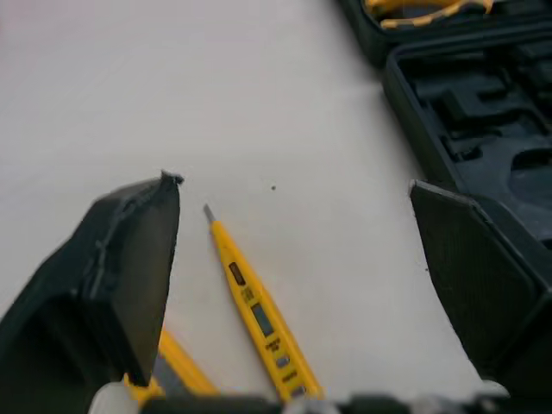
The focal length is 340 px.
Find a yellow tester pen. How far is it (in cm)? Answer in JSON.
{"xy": [294, 379], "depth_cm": 16.1}
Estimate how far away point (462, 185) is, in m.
0.200
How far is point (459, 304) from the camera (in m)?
0.076
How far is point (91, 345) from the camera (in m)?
0.060
